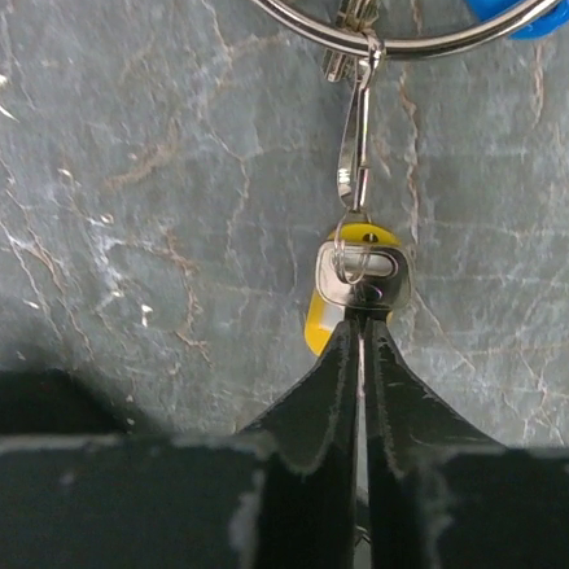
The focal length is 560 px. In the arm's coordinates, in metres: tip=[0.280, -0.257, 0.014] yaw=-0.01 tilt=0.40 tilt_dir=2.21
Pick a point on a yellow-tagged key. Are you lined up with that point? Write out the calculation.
Yellow-tagged key: at (362, 272)
Spot straight below the gripper: (366, 318)
Gap right in the picture ≈ 0.004 m
Gap up in the picture ≈ 0.025 m
Picture right, in the arm's axes = (cos(yaw), sin(yaw)) = (cos(-0.01), sin(-0.01)) = (1.000, -0.010)
Picture up, in the arm's axes = (-sin(yaw), cos(yaw)) = (0.010, 1.000)
Move = gap right × picture right + gap up × picture up = 0.004 × (1.000, -0.010) + 0.025 × (0.010, 1.000) = (0.004, 0.025) m
New position = tip + move = (0.280, -0.257) + (0.004, 0.025) = (0.284, -0.232) m
Length of the move = √(0.004² + 0.025²) = 0.025 m
Lined up (within 0.02 m)? 0.025 ≥ 0.02, so no
